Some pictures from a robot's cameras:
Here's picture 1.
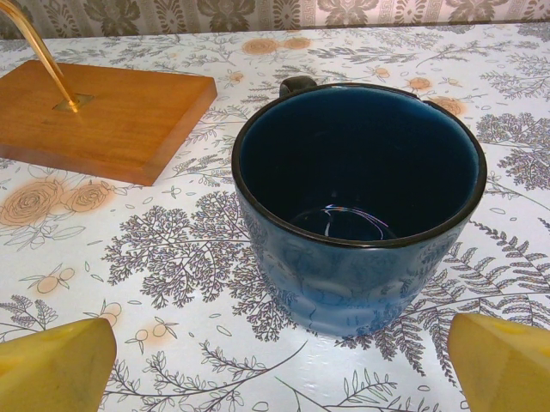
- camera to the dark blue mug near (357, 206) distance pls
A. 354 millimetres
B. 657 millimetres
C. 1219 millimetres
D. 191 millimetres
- D.
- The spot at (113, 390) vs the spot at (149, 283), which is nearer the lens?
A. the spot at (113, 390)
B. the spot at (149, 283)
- A.
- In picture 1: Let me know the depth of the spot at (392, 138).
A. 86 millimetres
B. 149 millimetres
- B.
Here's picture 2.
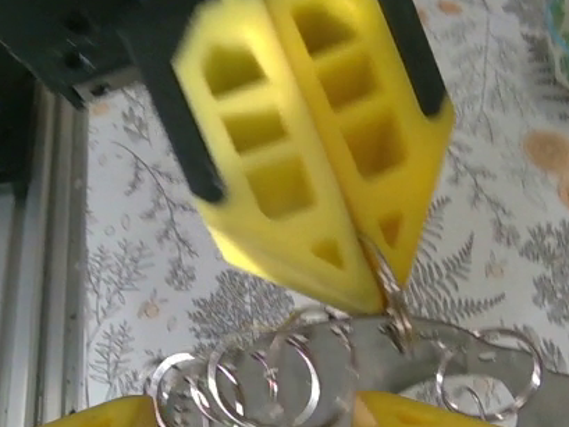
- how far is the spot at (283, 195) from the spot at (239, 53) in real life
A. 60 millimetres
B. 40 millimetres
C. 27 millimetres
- C.
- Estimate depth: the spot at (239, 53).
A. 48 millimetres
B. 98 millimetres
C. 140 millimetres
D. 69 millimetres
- B.
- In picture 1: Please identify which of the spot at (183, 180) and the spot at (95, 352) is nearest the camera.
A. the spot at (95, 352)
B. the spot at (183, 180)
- A.
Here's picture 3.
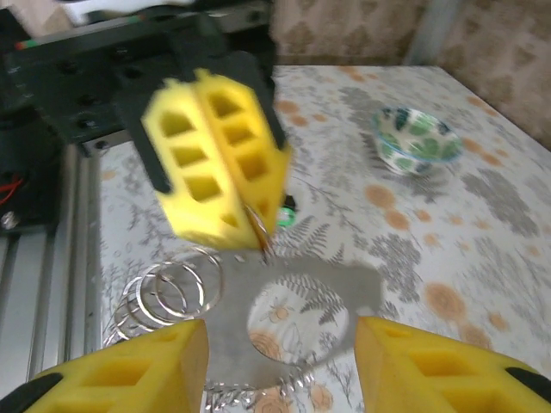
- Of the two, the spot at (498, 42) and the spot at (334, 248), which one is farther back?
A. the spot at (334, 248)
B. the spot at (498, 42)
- B.
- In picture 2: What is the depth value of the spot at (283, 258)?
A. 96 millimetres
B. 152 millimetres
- A.
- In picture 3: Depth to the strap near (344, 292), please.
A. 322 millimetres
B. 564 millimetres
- A.
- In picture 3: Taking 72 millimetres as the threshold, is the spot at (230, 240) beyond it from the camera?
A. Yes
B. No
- A.
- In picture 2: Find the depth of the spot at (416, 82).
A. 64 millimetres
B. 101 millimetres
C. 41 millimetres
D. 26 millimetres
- B.
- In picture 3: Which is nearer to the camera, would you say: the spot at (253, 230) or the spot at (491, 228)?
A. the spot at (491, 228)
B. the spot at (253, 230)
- B.
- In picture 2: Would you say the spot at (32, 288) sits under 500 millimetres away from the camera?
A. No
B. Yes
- B.
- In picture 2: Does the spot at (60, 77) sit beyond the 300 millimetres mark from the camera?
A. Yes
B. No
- B.
